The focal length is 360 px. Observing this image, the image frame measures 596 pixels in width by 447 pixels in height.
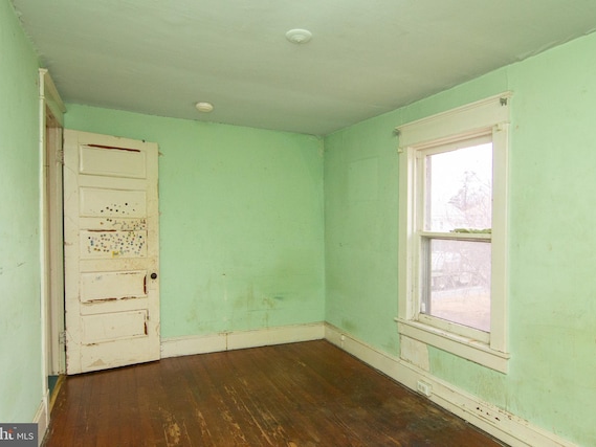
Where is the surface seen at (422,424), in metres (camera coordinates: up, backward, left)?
(-1.42, -2.54, -0.88)

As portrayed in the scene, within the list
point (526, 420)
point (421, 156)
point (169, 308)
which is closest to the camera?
point (526, 420)

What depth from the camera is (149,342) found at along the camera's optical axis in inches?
141

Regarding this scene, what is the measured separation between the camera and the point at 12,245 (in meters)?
1.79

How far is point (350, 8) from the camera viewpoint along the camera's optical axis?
174 cm

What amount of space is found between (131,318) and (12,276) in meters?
1.87

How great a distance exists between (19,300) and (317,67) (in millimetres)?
2243

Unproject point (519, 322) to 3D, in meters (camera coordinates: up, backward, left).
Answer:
(-0.64, -2.30, -1.42)

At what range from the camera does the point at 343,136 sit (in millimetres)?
4106

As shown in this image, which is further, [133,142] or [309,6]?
[133,142]

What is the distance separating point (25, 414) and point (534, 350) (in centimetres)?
300

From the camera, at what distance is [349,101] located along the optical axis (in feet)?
10.3

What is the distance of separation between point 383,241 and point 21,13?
3035 millimetres

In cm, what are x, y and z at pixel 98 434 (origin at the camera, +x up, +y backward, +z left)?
(-141, -241, 133)

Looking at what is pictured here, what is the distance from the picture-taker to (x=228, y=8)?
5.76ft

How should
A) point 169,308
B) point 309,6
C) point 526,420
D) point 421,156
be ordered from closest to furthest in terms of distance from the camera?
point 309,6 < point 526,420 < point 421,156 < point 169,308

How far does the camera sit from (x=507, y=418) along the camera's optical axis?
233 cm

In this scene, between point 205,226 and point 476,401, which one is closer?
point 476,401

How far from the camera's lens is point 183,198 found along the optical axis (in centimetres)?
382

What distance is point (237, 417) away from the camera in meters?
2.63

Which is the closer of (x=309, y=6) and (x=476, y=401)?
(x=309, y=6)

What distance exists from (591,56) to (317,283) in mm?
3315

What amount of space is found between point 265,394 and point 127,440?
1060 millimetres
